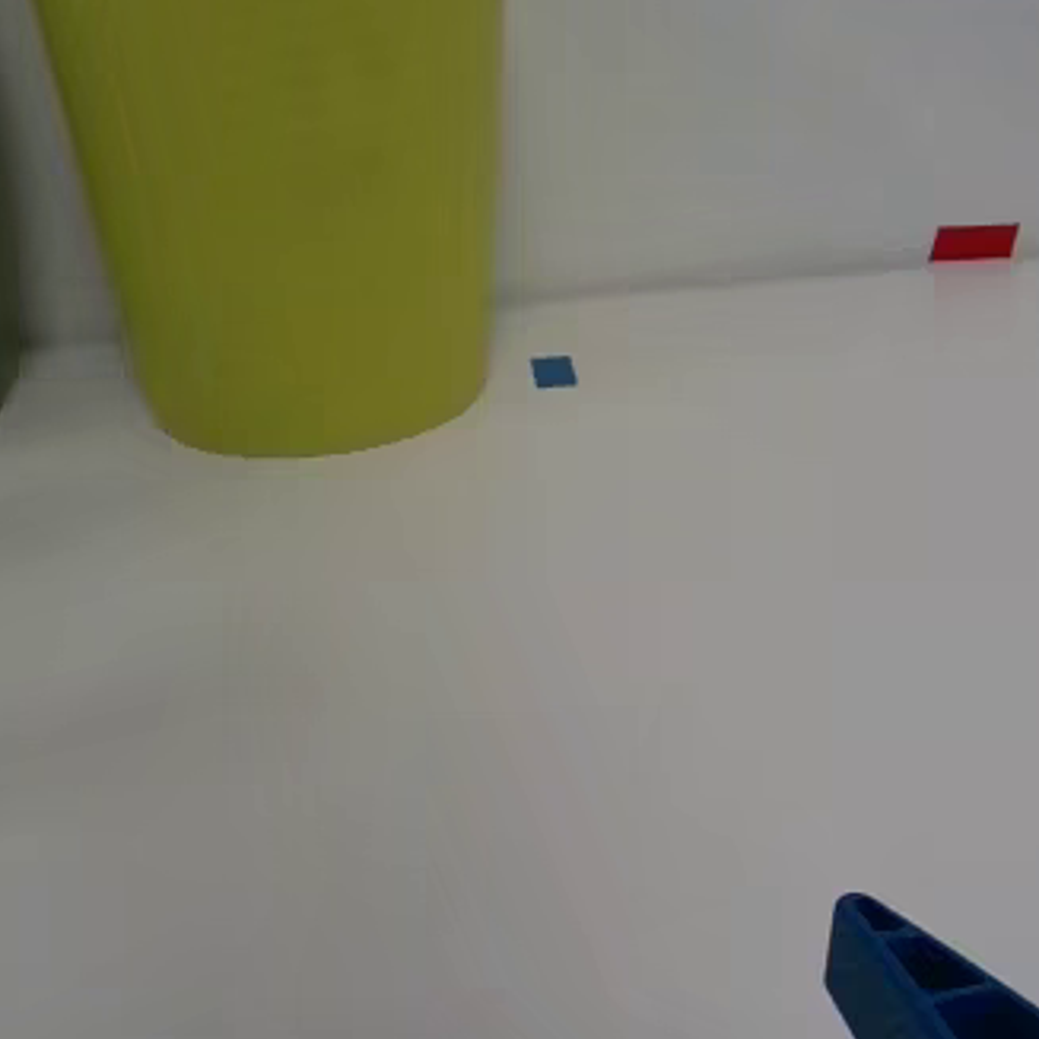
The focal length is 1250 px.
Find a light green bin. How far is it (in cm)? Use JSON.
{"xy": [281, 112], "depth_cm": 45.3}
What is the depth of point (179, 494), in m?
0.51
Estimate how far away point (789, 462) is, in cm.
48.8
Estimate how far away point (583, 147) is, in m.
0.65
